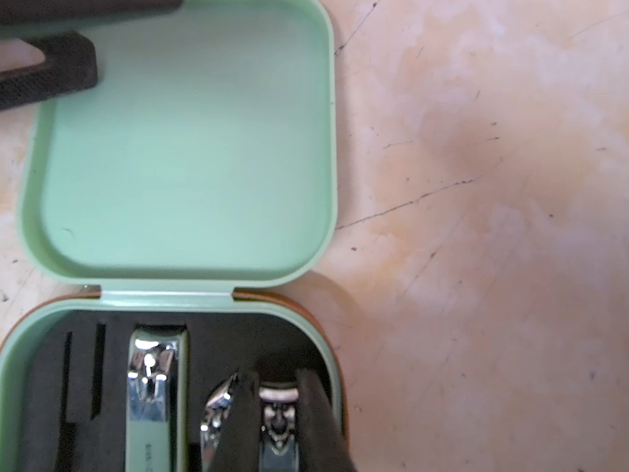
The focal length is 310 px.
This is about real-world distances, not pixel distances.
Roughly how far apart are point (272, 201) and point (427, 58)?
8.4 cm

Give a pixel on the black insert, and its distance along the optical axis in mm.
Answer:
(81, 383), 95 mm

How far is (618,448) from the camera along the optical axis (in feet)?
0.408

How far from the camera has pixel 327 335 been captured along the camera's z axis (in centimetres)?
11.6

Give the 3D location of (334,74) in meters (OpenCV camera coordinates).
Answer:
(0.007, -0.061, 0.125)

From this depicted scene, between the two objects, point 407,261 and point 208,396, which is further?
point 407,261

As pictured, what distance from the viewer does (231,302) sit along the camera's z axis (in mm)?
102

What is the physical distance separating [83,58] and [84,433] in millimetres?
125

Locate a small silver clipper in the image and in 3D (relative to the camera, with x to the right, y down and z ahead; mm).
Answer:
(278, 411), at (-12, 51, 97)

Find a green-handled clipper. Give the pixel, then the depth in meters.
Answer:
(150, 406), 0.095 meters

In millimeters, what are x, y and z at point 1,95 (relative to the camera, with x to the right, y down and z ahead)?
(-104, -44, 88)

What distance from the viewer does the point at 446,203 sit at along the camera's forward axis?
0.126 m

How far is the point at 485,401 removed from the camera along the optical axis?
121 millimetres

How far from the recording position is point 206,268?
10.8 centimetres

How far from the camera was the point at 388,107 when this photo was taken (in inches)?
4.98

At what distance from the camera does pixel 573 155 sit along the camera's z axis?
133 mm

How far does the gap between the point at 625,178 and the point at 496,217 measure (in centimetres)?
5.2

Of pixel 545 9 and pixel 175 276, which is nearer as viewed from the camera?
pixel 175 276

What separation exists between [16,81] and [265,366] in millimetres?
124
